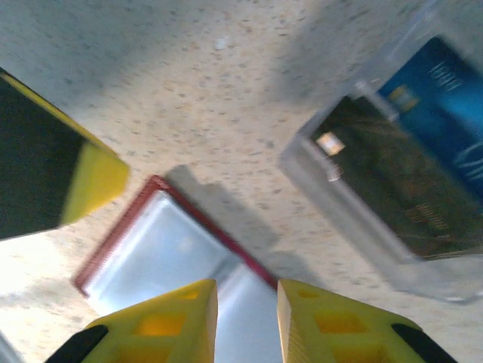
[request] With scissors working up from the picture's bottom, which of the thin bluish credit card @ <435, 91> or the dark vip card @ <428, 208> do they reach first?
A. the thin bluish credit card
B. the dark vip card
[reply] B.
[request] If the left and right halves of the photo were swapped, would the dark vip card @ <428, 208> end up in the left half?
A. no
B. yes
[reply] B.
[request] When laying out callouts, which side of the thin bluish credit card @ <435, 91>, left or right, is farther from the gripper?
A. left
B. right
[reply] B.
